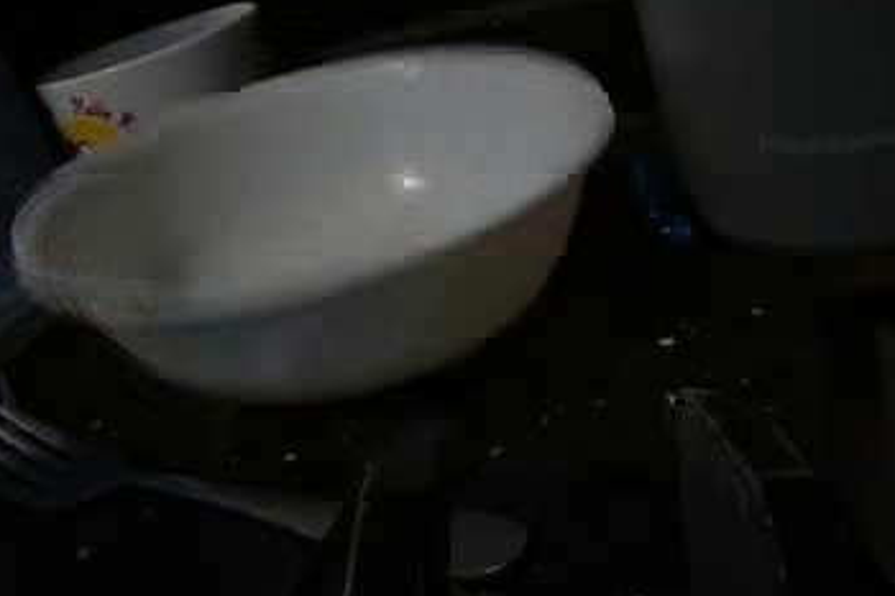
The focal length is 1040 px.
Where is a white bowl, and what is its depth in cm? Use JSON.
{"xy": [320, 221], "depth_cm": 32.5}
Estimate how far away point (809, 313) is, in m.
0.246
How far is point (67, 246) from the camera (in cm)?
29.2
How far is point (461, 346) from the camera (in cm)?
25.2
